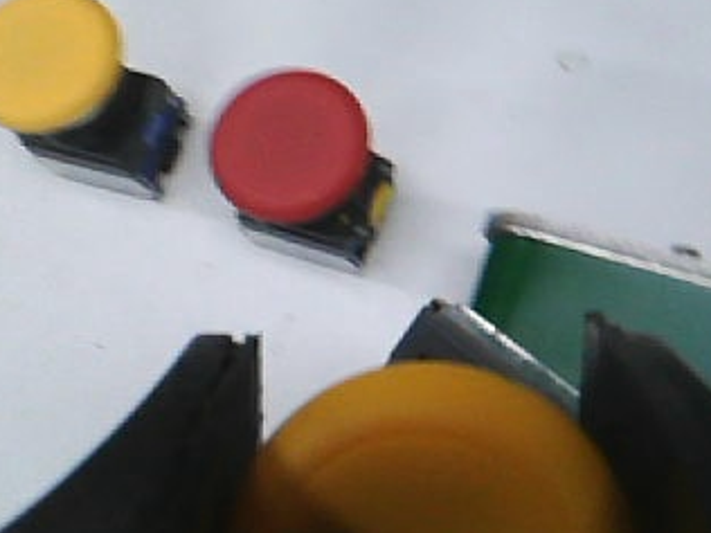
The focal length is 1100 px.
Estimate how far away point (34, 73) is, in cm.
26.5
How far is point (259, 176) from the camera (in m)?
0.254
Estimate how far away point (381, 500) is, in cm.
10.0
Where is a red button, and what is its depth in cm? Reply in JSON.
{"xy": [293, 136], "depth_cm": 25.7}
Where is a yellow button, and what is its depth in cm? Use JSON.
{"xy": [43, 57], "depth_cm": 26.6}
